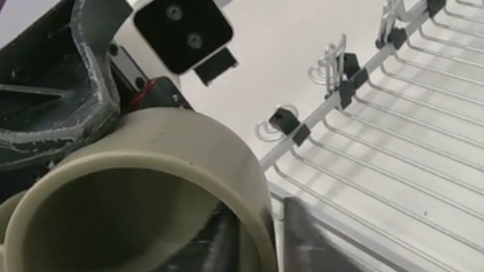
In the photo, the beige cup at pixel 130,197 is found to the left of the gripper.
